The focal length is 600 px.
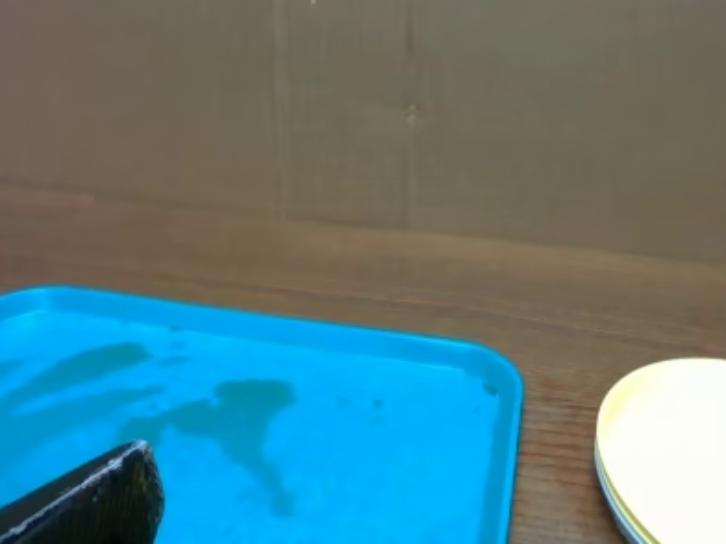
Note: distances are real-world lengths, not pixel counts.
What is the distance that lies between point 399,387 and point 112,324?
234 millimetres

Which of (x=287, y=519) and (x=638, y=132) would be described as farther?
(x=638, y=132)

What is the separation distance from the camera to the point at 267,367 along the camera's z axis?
0.43m

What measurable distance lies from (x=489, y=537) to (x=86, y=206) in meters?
0.62

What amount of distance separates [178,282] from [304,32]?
27.7cm

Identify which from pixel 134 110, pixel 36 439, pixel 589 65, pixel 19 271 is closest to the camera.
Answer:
pixel 36 439

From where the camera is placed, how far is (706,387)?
357 millimetres

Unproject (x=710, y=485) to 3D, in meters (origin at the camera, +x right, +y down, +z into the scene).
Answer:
(0.191, 0.118, 0.310)

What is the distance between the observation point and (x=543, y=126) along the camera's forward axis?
57.0 cm

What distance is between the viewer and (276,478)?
339 mm

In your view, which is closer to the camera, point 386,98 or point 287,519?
point 287,519

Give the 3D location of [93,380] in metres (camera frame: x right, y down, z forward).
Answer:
(-0.176, 0.072, 0.428)

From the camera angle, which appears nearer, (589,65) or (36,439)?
(36,439)

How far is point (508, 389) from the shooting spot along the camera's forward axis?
38.6cm

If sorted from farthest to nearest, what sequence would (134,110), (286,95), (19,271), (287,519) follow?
(134,110) → (286,95) → (19,271) → (287,519)

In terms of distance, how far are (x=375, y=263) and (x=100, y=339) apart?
23.7cm

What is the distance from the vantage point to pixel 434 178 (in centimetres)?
62.9

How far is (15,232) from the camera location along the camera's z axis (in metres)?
0.67

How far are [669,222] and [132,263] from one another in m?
0.52

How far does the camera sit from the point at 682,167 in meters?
0.54

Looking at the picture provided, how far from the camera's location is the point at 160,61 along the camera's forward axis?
679mm

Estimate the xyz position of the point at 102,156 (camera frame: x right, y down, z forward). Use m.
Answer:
(-0.304, -0.138, 0.754)

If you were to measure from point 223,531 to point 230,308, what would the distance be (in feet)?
0.76
